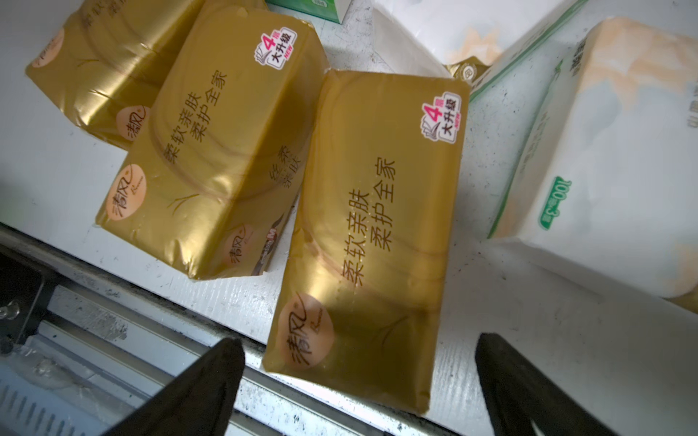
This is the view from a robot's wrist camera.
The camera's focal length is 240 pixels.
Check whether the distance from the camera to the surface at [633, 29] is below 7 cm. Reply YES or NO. NO
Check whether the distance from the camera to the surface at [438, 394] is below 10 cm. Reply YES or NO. NO
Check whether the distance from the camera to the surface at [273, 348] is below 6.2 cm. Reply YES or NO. NO
